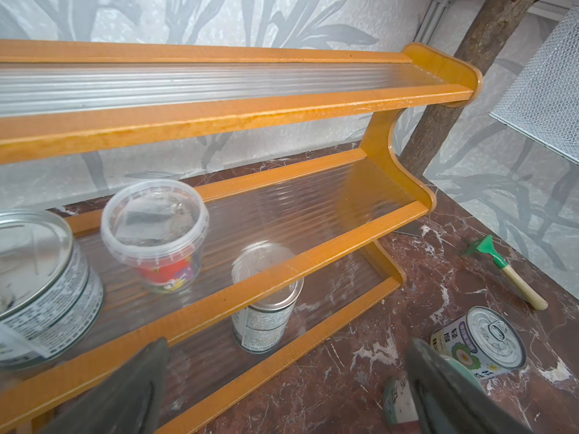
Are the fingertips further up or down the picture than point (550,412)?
up
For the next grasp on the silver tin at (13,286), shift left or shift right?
left
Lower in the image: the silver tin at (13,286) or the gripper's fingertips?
the gripper's fingertips
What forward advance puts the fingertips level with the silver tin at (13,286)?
3.9 cm
